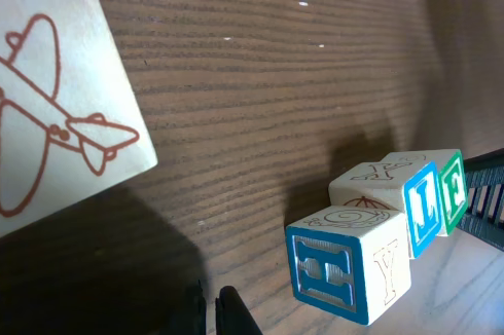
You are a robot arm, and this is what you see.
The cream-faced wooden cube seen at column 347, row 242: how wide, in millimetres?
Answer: 41 mm
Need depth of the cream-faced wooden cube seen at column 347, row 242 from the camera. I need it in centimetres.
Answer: 10.2 cm
